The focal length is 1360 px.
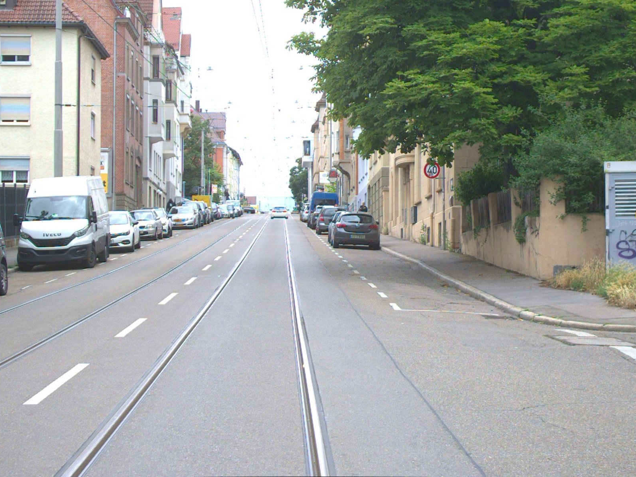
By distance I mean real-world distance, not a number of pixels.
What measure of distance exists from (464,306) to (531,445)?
14775 mm

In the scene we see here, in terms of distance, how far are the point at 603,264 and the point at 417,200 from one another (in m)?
32.9

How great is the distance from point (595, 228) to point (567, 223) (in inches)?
25.0

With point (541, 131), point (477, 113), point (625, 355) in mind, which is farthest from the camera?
point (541, 131)

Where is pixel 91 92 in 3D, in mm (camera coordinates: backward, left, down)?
(-64410, 10719, -6860)

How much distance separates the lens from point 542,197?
30710 millimetres

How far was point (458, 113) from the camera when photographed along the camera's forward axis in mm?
31979

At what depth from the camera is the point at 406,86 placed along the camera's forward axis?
3076 centimetres

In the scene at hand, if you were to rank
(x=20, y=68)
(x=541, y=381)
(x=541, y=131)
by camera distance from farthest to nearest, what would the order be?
(x=20, y=68), (x=541, y=131), (x=541, y=381)

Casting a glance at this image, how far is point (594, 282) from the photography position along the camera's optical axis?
2645 centimetres

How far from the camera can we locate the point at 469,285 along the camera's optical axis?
29945 mm

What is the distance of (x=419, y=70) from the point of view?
1364 inches

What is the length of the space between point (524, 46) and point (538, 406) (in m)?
21.7

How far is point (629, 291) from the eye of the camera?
888 inches

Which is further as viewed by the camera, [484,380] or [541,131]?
[541,131]

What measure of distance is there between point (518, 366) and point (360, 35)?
67.5 ft

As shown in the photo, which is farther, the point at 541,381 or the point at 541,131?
the point at 541,131

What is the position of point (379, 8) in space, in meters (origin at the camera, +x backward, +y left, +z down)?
(-32.70, -1.47, -5.48)

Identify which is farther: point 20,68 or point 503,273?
point 20,68

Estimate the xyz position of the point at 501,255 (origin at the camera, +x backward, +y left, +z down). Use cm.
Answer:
(-3588, -482, 46)

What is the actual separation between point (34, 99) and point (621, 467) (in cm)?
5710

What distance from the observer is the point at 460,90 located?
30.2 m

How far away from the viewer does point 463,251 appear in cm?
4269
